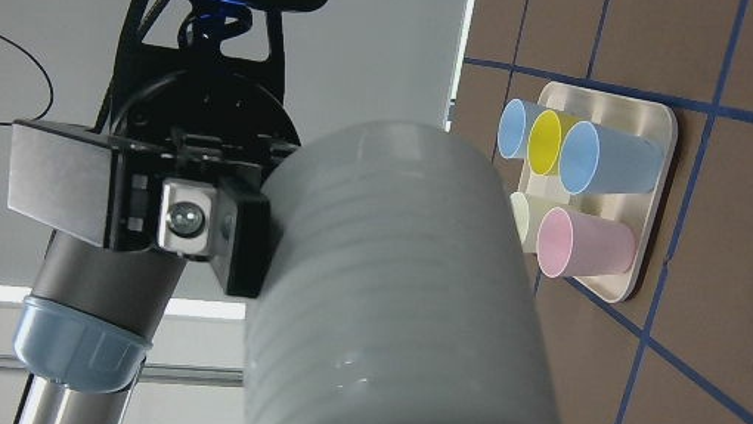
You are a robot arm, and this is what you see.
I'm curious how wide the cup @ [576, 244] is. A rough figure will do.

Around 6 centimetres across.

